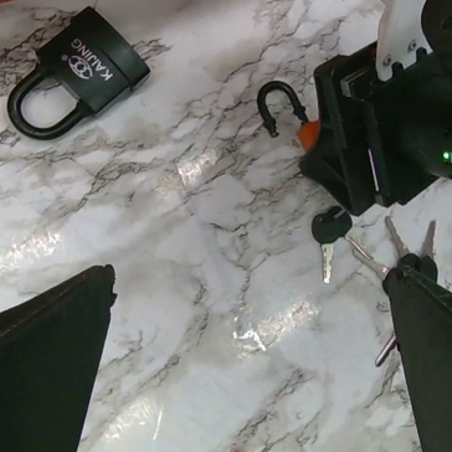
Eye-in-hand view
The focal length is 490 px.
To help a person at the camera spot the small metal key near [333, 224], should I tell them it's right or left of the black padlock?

right

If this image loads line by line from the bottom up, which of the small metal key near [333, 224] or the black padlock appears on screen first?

the small metal key

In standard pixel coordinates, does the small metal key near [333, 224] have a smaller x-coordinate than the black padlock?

no

